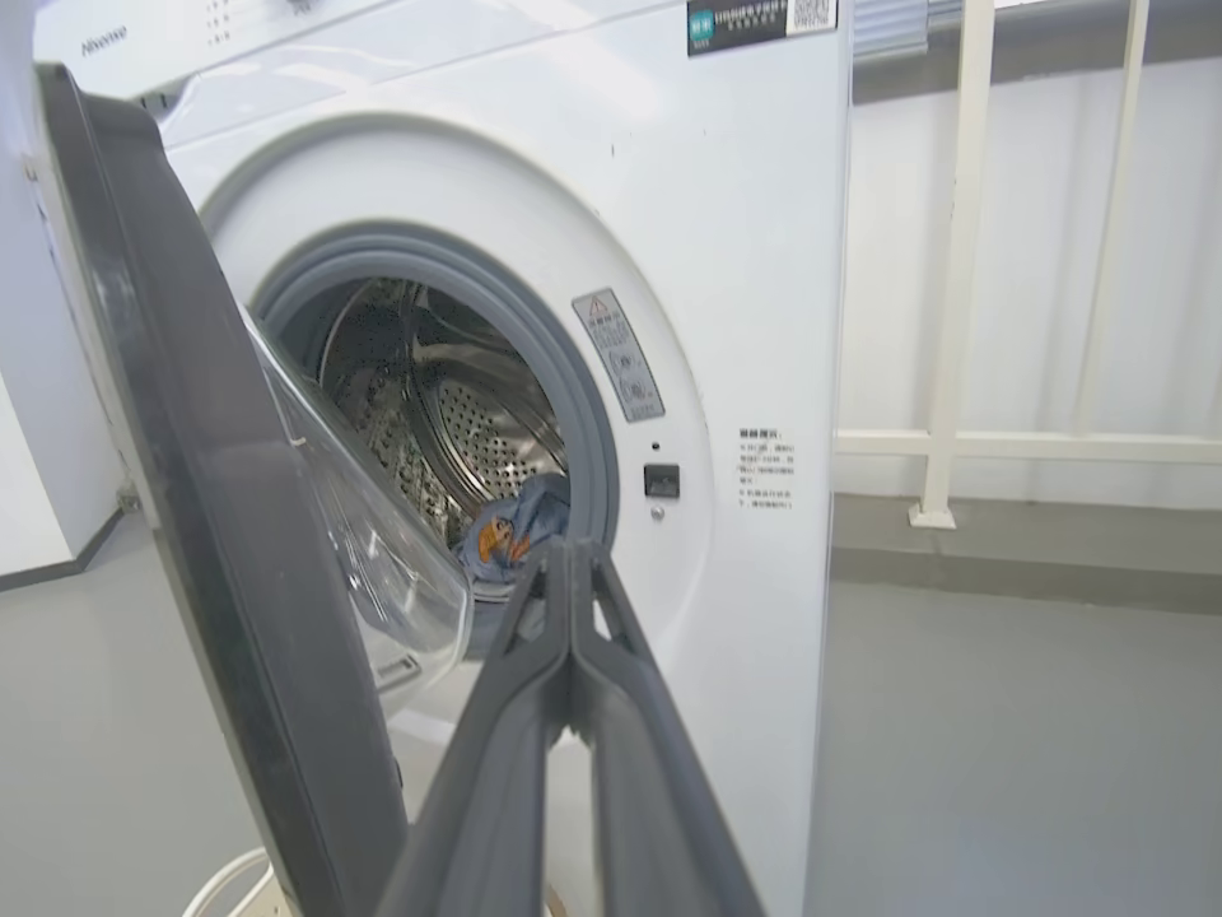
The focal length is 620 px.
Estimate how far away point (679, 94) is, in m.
0.29
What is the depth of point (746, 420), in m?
0.33
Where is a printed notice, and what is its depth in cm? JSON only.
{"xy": [761, 443], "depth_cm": 32.6}
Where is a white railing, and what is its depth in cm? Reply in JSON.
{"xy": [942, 443], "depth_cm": 99.4}
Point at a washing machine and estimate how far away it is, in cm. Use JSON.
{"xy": [513, 186], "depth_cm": 34.5}
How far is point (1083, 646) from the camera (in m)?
0.86
